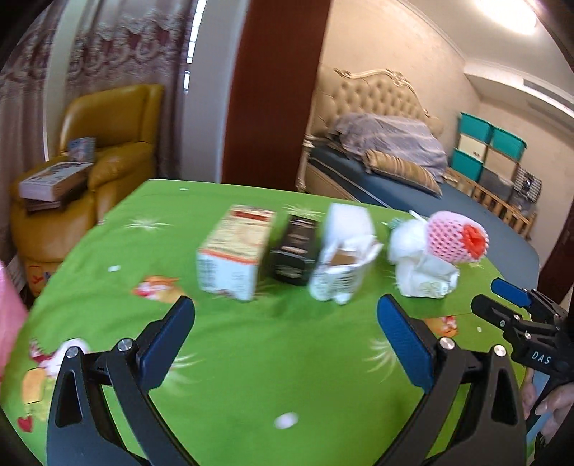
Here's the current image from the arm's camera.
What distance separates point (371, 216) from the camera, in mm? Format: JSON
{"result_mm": 416}

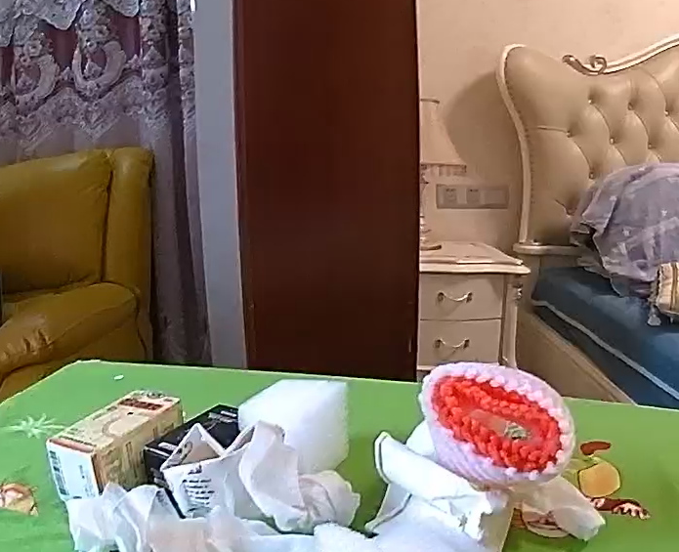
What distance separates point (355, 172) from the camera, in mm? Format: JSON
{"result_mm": 902}

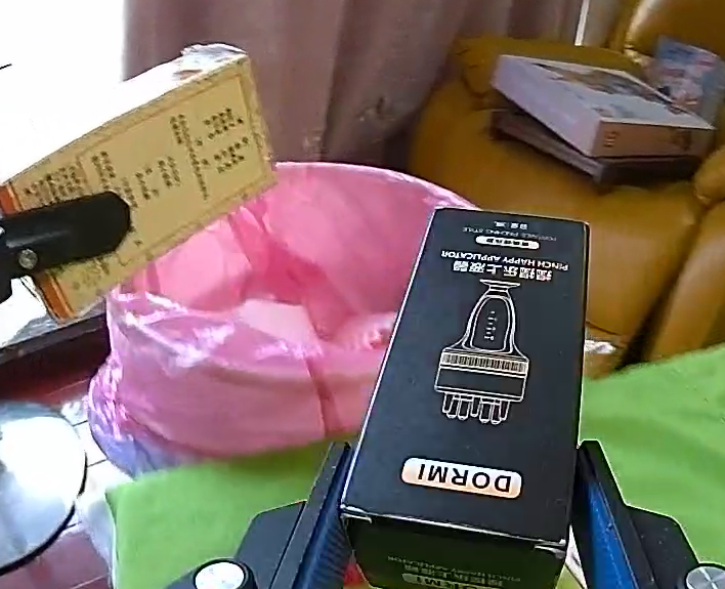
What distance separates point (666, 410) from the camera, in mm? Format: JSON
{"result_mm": 292}

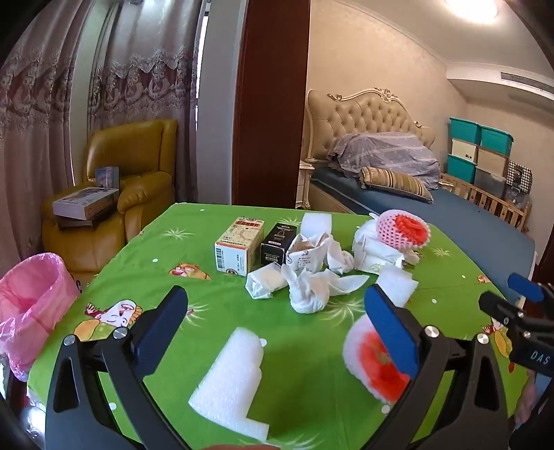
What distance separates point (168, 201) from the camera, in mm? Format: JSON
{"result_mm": 1266}

